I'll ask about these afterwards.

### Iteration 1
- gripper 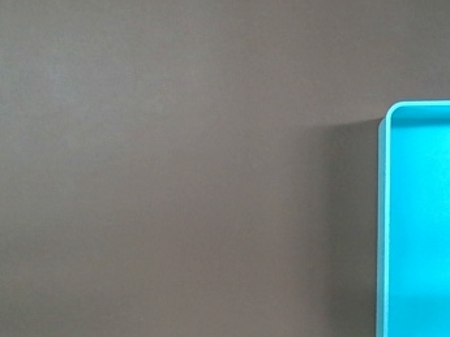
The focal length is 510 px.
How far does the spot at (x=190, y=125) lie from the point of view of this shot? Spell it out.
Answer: fifty-four centimetres
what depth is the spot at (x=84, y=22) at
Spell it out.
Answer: fifty-five centimetres

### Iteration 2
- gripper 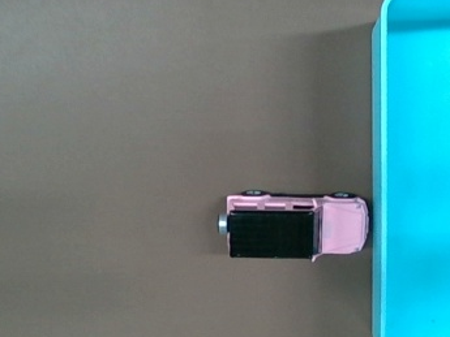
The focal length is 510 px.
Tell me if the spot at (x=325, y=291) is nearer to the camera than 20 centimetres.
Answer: no
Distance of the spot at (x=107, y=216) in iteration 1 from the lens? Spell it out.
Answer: fifty-six centimetres

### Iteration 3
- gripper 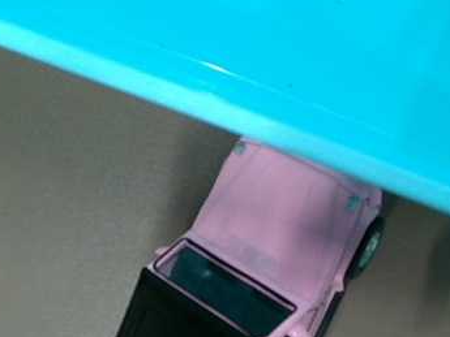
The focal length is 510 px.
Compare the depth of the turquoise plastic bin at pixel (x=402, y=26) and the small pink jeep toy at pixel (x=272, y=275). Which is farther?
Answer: the turquoise plastic bin

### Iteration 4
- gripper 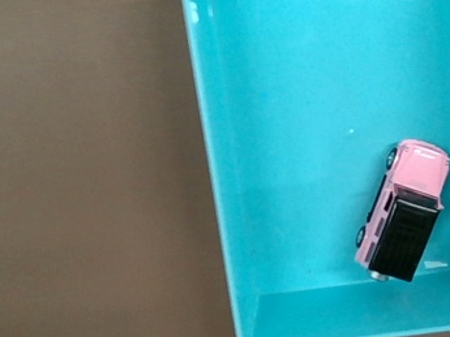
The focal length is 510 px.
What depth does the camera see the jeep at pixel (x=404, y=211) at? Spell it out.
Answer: forty-two centimetres
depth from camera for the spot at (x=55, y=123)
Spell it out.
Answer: forty-nine centimetres
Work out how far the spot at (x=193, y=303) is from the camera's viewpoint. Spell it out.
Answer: fifty centimetres
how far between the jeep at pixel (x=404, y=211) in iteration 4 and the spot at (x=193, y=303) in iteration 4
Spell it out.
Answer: twenty-three centimetres
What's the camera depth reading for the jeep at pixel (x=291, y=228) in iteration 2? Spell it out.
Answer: forty-two centimetres
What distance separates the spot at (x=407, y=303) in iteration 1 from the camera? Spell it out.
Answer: fifty-two centimetres
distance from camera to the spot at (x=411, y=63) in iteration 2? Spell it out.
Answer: forty-two centimetres
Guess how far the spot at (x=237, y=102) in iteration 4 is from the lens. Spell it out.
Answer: forty-seven centimetres
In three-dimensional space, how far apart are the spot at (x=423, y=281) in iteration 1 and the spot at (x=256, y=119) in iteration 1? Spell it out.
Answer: twenty-five centimetres
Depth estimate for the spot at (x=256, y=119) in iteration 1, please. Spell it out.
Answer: fifty-three centimetres
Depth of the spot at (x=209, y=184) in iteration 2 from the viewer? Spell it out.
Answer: forty-seven centimetres
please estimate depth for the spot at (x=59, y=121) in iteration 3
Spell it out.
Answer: nineteen centimetres
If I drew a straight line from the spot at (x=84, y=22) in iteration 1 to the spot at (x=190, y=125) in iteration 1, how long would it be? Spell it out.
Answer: fifteen centimetres
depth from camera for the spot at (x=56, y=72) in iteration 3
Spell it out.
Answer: nineteen centimetres
